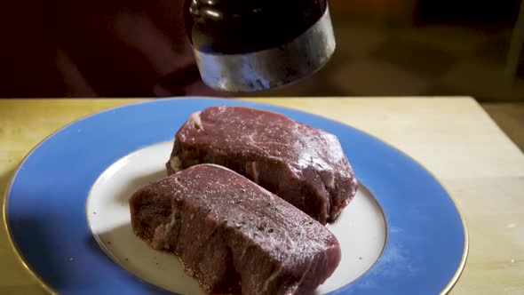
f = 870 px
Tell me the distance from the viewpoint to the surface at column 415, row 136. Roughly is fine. 62 cm.
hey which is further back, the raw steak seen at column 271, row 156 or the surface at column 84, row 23 The surface at column 84, row 23.
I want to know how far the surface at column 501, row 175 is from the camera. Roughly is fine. 57 cm.
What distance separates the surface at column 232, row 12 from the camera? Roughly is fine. 39 cm.
